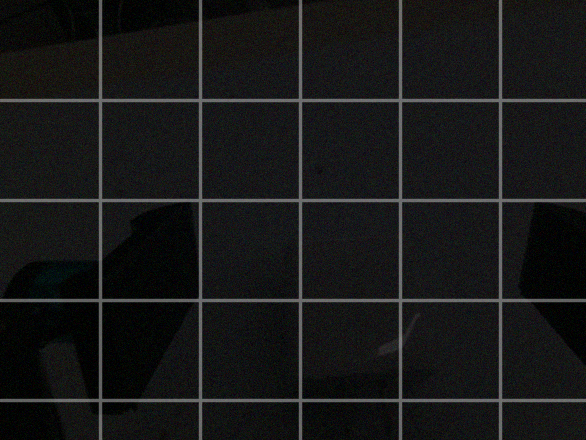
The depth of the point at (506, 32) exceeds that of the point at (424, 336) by 0.133 m.
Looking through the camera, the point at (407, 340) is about 0.120 m away.
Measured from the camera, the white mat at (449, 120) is 0.210 m away.
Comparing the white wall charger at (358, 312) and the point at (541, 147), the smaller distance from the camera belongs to the white wall charger at (358, 312).
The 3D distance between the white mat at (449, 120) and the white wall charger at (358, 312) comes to 0.136 m.
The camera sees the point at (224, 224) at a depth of 0.179 m.
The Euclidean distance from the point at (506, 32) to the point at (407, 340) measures 0.236 m.
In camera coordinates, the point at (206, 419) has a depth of 0.137 m.
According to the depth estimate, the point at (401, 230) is 0.174 m from the camera.
